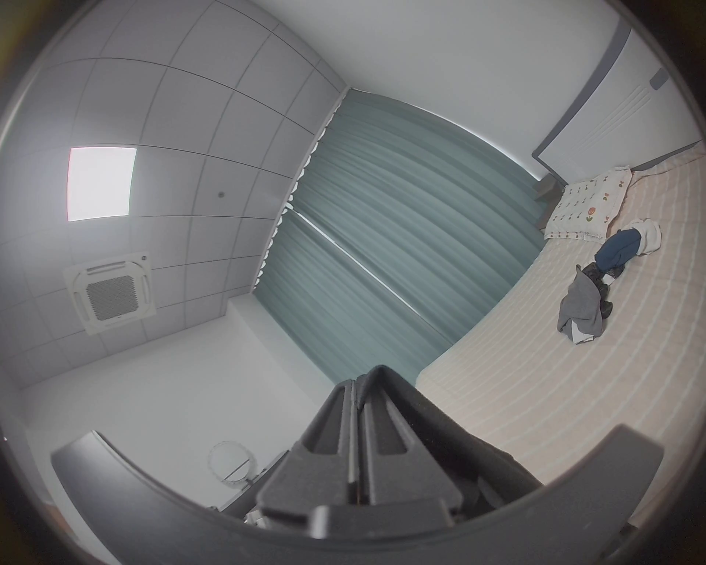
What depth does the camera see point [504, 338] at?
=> 0.9 m or so.
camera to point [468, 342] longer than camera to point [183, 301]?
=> No
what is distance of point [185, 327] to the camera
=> Estimated at 2.2 m.
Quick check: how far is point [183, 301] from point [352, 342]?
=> Roughly 2.3 m in a straight line.
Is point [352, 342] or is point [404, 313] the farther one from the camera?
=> I think point [352, 342].
